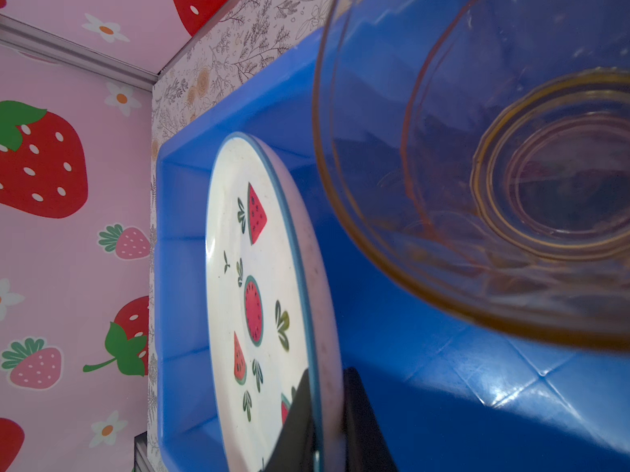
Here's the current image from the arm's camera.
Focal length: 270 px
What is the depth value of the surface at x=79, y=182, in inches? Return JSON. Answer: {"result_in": 22}
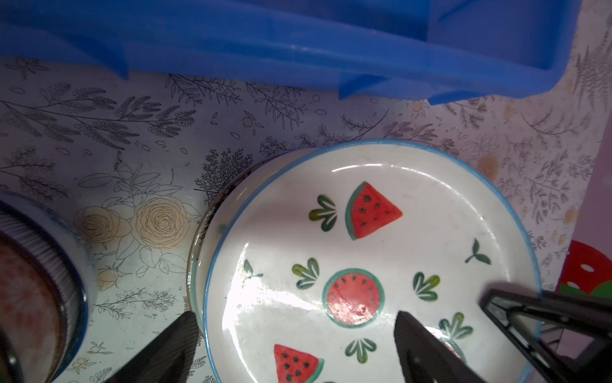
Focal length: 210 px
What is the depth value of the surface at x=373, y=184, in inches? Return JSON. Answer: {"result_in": 5}
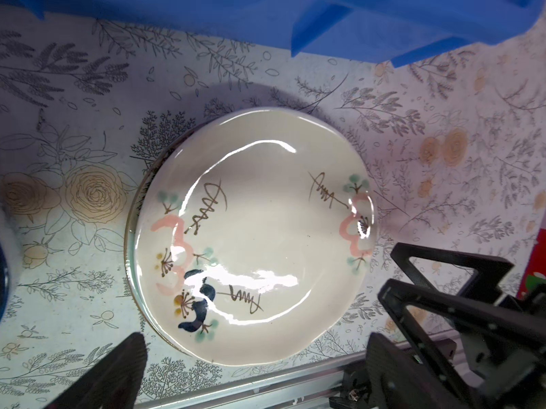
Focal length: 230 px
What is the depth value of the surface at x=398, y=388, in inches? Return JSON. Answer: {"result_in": 3}
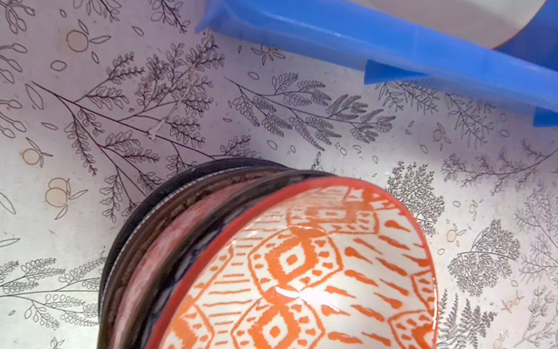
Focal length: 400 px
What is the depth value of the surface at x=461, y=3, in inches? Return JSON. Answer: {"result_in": 9}
